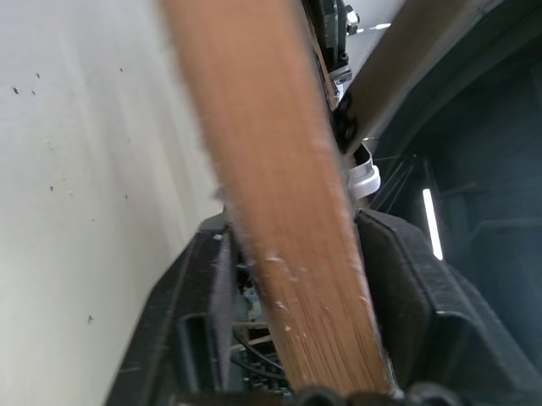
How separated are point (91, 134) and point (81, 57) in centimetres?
5.3

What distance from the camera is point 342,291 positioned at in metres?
0.072

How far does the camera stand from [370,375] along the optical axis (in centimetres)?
7.6

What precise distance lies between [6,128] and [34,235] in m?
0.050

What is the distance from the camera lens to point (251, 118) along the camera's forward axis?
0.216 ft

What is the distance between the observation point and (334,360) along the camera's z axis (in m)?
0.077

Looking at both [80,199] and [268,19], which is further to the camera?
[80,199]

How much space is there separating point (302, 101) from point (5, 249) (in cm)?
14.3

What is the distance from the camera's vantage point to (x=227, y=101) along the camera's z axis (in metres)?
0.065

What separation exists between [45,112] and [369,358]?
19.3cm

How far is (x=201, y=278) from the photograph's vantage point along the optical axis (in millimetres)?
68

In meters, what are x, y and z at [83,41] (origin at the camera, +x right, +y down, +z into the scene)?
(-0.126, -0.110, 0.222)

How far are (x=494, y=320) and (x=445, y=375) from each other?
15 mm

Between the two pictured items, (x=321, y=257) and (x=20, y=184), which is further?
(x=20, y=184)

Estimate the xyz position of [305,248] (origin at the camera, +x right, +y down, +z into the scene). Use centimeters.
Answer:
(0.7, 0.9, 7.0)

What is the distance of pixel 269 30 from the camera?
0.063 metres

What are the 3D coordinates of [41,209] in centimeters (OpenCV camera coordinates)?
(-11.2, 0.2, 16.1)

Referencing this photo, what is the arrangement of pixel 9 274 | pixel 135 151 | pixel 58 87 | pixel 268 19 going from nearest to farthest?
pixel 268 19 → pixel 9 274 → pixel 58 87 → pixel 135 151

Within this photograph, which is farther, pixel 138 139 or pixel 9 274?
pixel 138 139

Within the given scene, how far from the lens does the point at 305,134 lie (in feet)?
0.218

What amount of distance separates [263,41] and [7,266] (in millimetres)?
143

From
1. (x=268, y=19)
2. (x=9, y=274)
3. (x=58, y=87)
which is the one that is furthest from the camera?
(x=58, y=87)

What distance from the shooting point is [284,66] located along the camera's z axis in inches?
2.54
